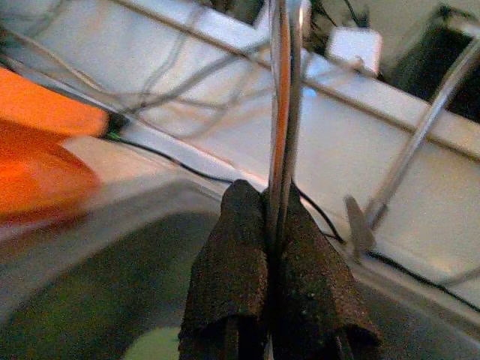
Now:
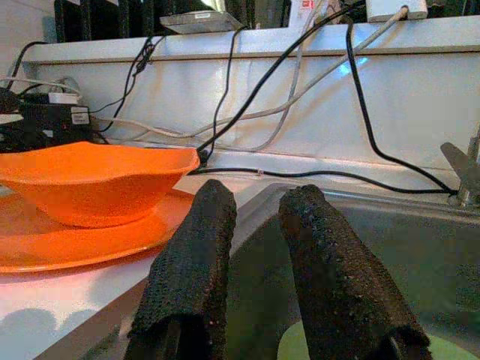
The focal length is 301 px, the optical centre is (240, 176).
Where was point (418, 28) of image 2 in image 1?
[364, 84]
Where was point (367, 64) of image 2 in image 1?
[313, 97]
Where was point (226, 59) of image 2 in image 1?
[180, 30]
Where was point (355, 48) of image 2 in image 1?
[308, 77]
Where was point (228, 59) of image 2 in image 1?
[183, 31]
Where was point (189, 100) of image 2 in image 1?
[126, 55]
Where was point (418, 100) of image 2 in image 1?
[343, 148]
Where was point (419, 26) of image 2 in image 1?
[365, 83]
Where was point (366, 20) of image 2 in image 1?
[324, 55]
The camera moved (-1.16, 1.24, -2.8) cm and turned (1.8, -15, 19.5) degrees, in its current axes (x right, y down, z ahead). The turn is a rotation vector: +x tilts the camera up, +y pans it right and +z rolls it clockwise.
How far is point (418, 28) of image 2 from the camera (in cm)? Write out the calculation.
Match in image 1: (364, 84)
Lens distortion: small
Corrected for the turn = (364, 84) rotated by (-1.8, 15, -19.5) degrees = (421, 27)
Disparity in x = 421 - 418 = 3 px, too small to triangulate
Depth ≈ 39.8 cm
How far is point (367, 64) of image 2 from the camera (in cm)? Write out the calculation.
Match in image 1: (313, 97)
Lens distortion: small
Corrected for the turn = (313, 97) rotated by (-1.8, 15, -19.5) degrees = (368, 65)
Disparity in x = 368 - 367 = 1 px, too small to triangulate
Depth ≈ 43.9 cm
